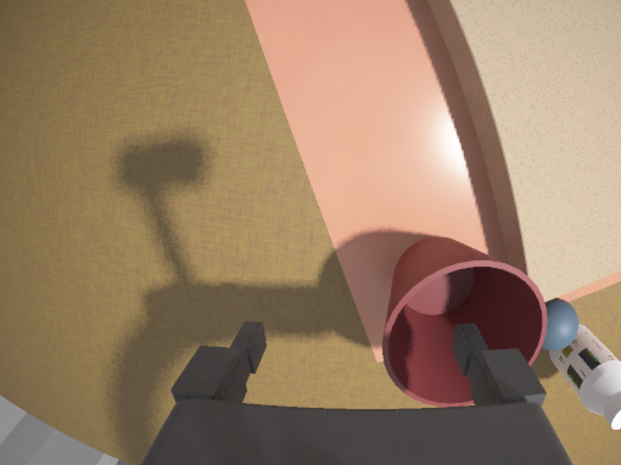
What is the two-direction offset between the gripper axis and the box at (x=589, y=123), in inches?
6 inches to the right / 5 inches up.
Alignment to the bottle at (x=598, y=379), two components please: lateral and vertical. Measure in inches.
7 inches to the right / 2 inches down.
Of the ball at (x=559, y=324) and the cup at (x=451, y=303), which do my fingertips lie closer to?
The cup.
